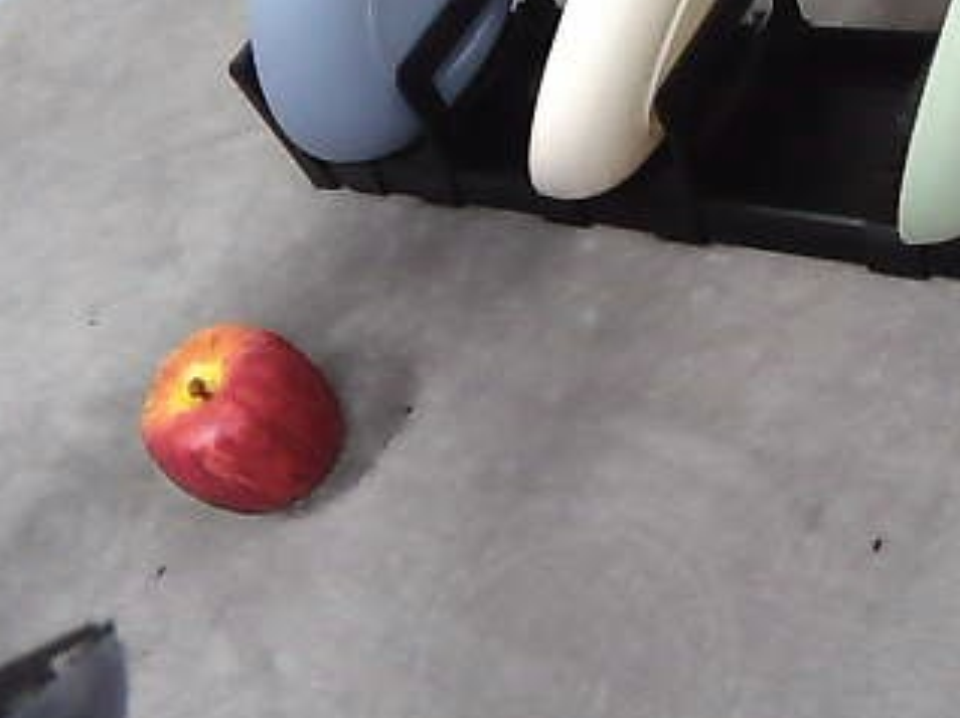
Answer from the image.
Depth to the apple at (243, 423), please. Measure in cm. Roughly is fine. Roughly 51 centimetres.
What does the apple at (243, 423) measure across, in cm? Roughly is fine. Roughly 8 centimetres.
